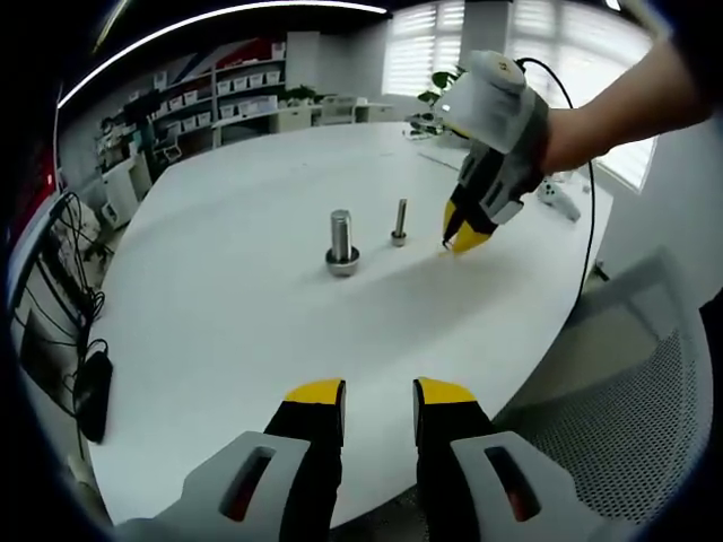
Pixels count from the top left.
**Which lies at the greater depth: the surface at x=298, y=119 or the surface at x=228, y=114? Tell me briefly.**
the surface at x=228, y=114

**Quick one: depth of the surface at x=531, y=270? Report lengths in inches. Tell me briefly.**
Roughly 11.3 inches from the viewpoint.

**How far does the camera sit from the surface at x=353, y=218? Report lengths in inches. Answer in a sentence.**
The depth is 13.5 inches.

